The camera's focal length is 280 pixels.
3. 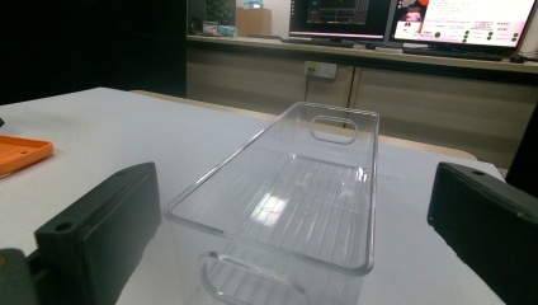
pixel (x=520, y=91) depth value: 1.21 m
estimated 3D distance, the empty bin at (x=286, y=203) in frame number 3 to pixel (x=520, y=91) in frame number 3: 1.48 m
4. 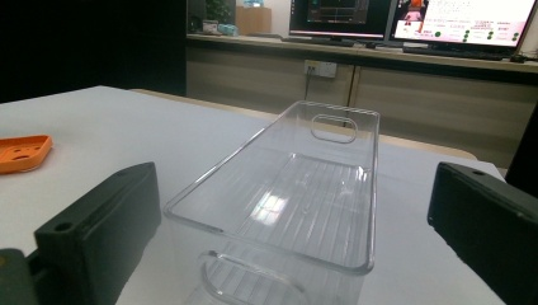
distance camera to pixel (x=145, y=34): 1.41 m
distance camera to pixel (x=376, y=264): 0.21 m
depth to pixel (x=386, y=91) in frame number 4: 1.43 m
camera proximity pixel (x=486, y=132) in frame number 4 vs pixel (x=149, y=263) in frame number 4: Pixel (x=149, y=263) in frame number 4
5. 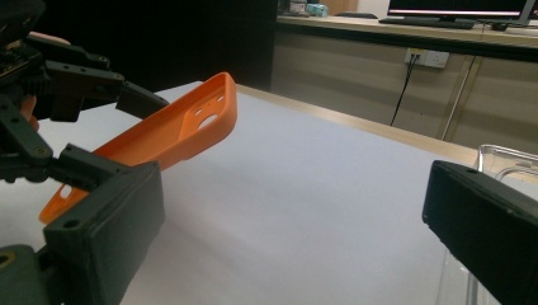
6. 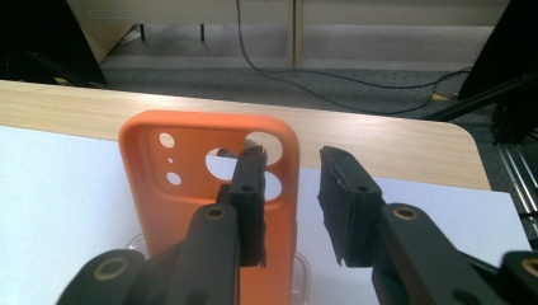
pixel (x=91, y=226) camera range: 0.24 m
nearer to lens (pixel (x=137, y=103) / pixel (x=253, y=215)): Pixel (x=253, y=215)
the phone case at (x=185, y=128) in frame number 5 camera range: 0.20 m
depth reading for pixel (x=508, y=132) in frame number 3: 1.29 m
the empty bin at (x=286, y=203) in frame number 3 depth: 0.27 m
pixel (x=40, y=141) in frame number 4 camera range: 0.35 m
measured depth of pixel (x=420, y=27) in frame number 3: 1.52 m
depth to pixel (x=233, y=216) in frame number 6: 0.07 m
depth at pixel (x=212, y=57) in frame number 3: 1.70 m
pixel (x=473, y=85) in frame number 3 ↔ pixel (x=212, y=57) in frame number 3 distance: 1.40 m
